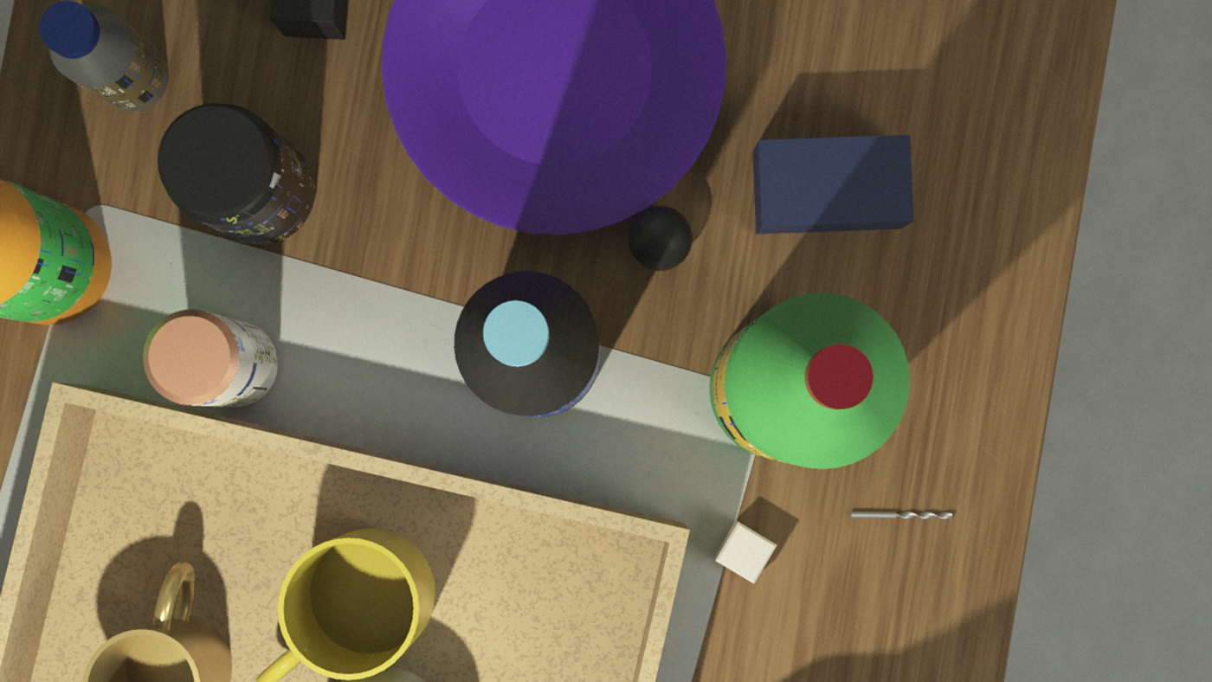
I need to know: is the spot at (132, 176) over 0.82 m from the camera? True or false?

True.

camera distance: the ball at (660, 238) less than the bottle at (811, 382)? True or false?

False.

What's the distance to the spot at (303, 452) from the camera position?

1.115 m.

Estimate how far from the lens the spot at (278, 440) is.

1.115 m.

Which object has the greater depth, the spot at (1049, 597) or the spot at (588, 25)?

The spot at (1049, 597).

